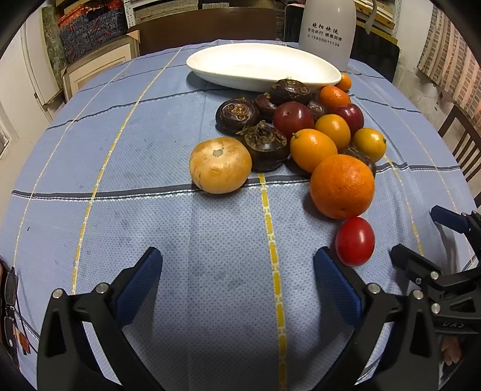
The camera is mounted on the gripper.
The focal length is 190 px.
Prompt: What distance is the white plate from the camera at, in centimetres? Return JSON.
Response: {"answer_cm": 27.2}

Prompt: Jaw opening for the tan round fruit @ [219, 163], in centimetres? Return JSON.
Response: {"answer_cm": 4.2}

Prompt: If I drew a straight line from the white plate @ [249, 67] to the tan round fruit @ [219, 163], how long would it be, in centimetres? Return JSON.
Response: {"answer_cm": 26.7}

